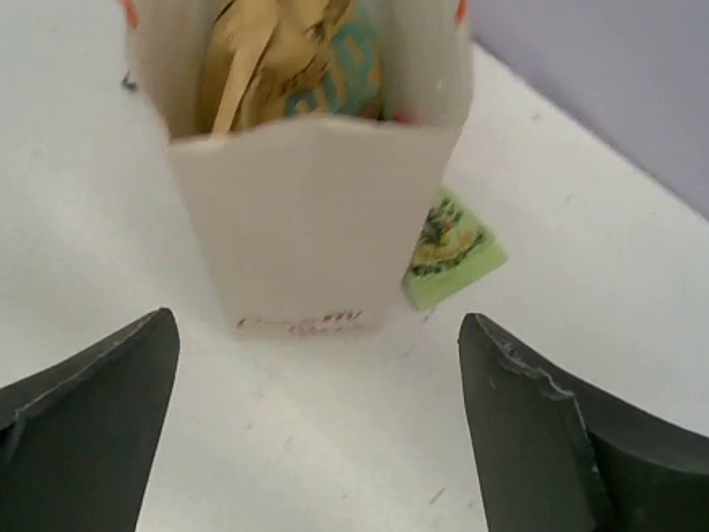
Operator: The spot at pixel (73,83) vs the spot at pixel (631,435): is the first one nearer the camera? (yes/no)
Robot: No
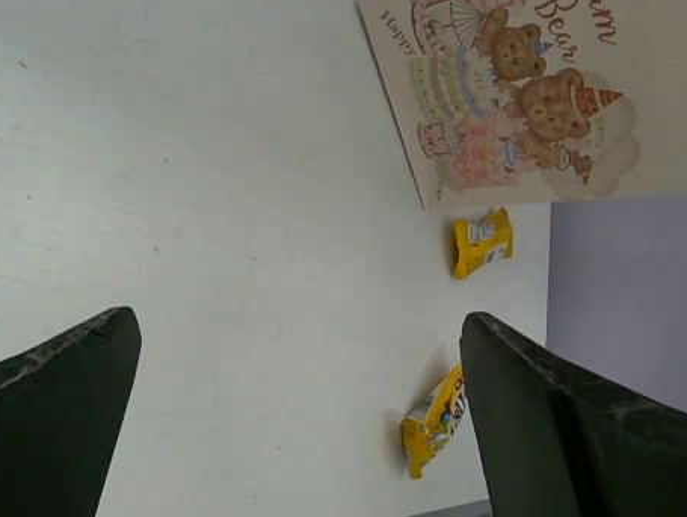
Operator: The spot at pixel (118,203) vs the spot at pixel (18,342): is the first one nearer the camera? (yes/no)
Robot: No
